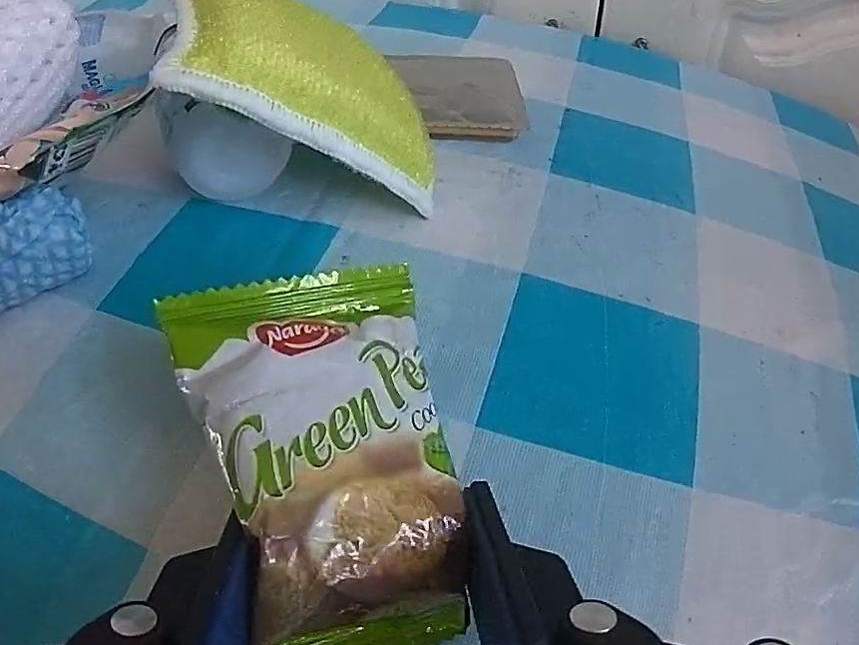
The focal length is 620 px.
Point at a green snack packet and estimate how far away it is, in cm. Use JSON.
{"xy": [304, 378], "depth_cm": 11.2}
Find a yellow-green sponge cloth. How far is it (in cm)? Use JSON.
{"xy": [254, 50], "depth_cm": 14.0}
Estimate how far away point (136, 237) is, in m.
0.19
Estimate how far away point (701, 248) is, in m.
0.19
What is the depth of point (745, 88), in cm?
27.4
